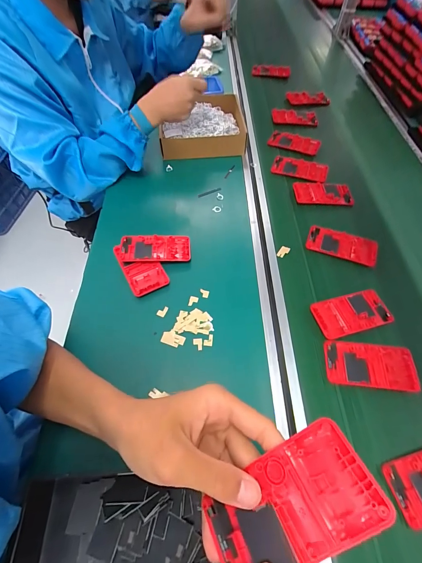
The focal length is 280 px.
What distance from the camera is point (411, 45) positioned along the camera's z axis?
783mm

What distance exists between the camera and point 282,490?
0.190 metres

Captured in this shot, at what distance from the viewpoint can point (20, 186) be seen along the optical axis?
5.153 ft

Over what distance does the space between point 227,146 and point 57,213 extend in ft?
1.640

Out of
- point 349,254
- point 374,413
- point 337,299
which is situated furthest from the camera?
point 349,254

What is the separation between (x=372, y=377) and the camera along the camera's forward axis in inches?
15.29

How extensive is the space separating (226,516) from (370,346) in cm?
31.4

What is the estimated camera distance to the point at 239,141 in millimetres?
645

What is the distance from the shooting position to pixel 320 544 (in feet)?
0.555

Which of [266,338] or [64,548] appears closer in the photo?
[64,548]

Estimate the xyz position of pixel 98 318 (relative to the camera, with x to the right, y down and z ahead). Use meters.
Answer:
(-0.177, 0.058, 0.438)

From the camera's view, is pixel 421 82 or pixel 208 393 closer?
pixel 208 393

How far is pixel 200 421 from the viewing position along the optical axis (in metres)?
0.215

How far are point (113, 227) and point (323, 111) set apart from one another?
718 millimetres

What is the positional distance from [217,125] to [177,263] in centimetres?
39.3

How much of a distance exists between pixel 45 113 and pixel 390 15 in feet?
3.294

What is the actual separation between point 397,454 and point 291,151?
2.084 feet

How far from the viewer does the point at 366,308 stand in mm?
445

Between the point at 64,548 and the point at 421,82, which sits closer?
the point at 64,548

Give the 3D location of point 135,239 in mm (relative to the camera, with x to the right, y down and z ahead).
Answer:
(-136, -76, 506)

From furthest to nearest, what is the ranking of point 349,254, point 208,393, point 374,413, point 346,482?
point 349,254, point 374,413, point 208,393, point 346,482

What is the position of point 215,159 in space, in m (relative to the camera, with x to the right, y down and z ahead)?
(0.011, -0.293, 0.670)

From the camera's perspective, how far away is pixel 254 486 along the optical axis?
19.3 centimetres
